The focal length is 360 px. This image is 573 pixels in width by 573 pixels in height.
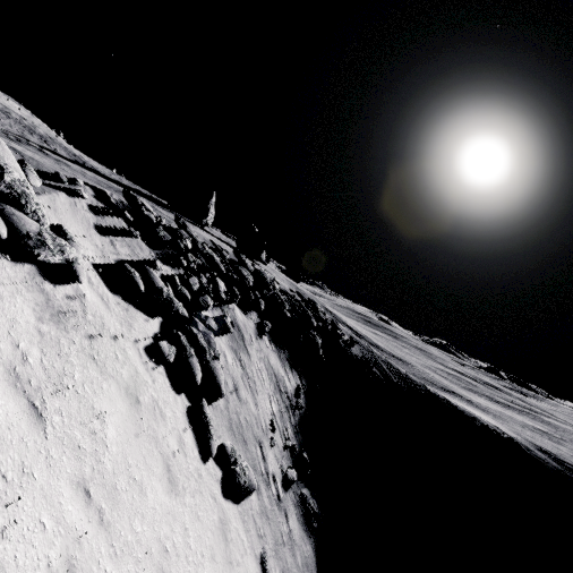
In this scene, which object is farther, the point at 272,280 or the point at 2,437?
the point at 272,280

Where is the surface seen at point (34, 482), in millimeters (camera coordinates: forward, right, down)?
(5472, -3975, 3091)

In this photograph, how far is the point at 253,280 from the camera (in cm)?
2497

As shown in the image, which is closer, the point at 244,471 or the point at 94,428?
the point at 94,428

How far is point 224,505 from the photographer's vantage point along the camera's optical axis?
37.4 feet

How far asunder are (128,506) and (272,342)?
16083 millimetres

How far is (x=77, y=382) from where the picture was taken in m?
7.45

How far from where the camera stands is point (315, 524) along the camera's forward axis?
17.4m

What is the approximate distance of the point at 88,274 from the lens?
998 centimetres

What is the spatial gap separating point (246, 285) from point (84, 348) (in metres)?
15.6

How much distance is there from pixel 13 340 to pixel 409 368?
80026 millimetres

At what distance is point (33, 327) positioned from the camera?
704 centimetres

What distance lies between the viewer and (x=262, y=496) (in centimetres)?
1409

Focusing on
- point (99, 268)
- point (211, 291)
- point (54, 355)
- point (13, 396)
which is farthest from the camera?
point (211, 291)

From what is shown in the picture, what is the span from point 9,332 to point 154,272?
6.90m

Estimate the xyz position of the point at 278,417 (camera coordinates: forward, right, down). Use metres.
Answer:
(19.17, -0.53, 6.95)

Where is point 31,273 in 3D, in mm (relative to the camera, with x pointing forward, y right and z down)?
(7744, -5690, -281)

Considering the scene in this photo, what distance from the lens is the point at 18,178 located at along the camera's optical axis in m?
8.38

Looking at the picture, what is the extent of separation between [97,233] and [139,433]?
23.5 feet

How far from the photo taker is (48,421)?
6.30 m

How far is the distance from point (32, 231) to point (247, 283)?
627 inches

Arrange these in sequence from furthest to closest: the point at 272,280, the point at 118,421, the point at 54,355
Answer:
the point at 272,280 > the point at 118,421 > the point at 54,355

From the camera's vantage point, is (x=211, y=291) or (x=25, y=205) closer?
(x=25, y=205)
